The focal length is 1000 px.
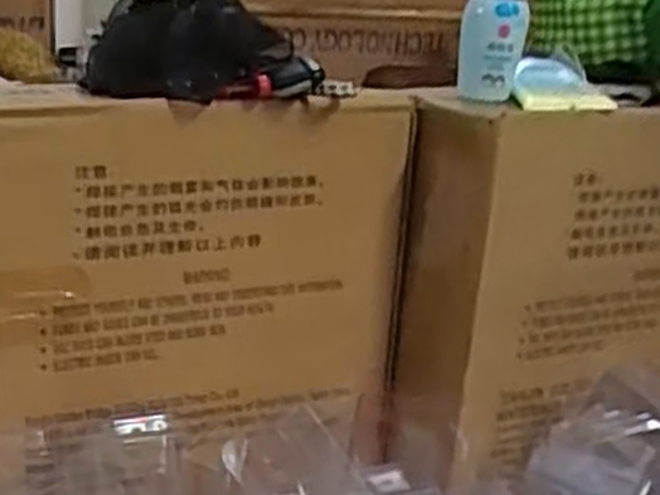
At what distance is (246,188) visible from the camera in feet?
1.98

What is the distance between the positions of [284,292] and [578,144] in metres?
0.20

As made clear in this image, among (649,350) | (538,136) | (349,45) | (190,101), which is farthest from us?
(349,45)

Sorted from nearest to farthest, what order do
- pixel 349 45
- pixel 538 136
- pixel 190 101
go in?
pixel 190 101 → pixel 538 136 → pixel 349 45

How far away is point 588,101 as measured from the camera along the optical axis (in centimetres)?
64.9

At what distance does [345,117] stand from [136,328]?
0.599 feet

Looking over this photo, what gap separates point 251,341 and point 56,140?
7.31 inches

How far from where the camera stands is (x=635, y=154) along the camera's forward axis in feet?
2.21

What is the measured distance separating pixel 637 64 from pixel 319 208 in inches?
10.03

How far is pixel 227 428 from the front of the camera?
0.64m

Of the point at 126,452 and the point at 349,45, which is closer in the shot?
the point at 126,452

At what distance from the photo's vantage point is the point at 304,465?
0.66m

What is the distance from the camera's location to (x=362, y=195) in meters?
0.65

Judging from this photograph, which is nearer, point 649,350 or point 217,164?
point 217,164

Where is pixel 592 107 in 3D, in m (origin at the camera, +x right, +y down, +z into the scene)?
(0.155, -0.083, 0.644)

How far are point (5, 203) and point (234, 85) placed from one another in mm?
147

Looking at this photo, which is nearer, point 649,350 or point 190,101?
point 190,101

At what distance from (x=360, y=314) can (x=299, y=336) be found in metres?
0.04

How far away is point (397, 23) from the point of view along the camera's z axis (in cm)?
87.1

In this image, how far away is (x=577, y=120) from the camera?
0.64 metres

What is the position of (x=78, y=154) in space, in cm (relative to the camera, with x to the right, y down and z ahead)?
(-13.7, -5.1, 53.7)

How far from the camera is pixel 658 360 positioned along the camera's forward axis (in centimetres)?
73.5

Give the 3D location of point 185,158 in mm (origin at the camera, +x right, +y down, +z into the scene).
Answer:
(-83, -51, 573)
